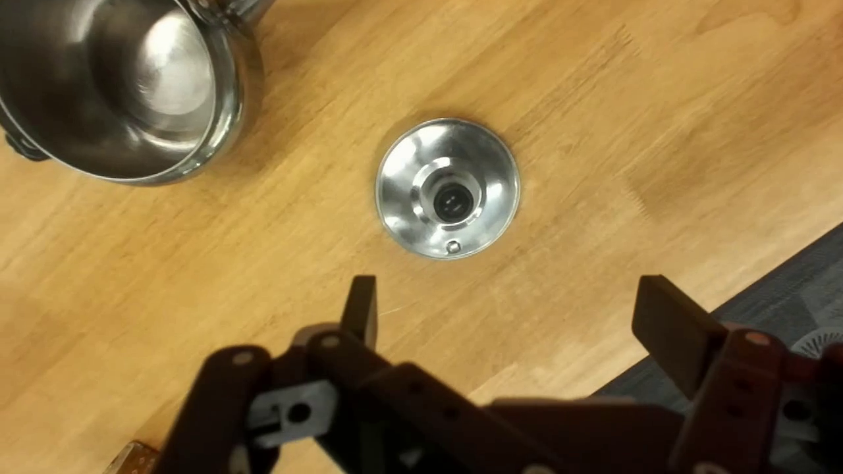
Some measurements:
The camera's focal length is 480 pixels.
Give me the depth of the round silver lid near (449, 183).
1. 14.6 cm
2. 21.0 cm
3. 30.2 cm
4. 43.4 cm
3
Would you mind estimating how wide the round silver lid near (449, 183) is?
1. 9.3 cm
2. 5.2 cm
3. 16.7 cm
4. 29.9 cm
1
